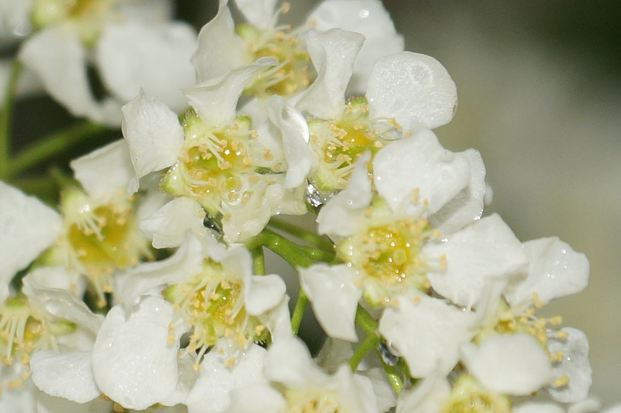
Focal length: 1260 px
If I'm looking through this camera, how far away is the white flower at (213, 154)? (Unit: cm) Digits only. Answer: 7.1
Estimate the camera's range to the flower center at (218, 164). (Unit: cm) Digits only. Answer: 7.1
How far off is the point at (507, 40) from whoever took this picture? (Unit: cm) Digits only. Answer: 11.6
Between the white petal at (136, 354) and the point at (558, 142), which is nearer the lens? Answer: white petal at (136, 354)
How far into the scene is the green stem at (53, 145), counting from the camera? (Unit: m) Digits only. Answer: 0.085
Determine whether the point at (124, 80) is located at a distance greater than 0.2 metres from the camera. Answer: no
